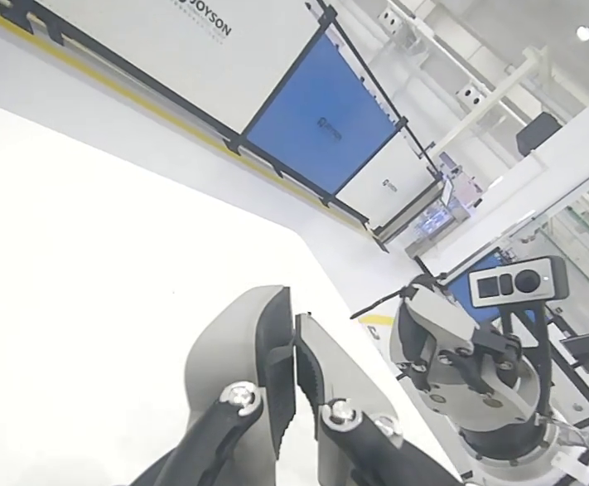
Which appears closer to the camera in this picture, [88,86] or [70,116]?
[70,116]

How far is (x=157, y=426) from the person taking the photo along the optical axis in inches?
10.60

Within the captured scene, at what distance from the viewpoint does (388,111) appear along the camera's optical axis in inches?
122.64

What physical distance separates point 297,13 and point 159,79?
0.815 m

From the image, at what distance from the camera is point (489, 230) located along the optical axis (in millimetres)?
3507

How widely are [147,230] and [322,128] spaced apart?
105.51 inches

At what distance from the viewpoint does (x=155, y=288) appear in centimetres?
38.3

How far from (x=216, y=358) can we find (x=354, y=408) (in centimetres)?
4.0

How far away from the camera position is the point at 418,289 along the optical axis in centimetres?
22.7

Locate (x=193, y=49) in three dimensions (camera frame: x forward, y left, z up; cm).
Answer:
(216.2, 52.8, 98.8)

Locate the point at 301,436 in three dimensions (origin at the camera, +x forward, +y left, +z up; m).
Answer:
(0.381, -0.008, -0.207)

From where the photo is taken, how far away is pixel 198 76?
89.63 inches

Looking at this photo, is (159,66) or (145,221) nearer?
(145,221)

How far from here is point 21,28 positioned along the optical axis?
1836 mm

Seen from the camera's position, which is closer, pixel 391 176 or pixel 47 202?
pixel 47 202

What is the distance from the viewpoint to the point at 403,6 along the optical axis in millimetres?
5008

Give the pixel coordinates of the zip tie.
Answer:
(378, 303)

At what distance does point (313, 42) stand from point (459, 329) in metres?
2.556
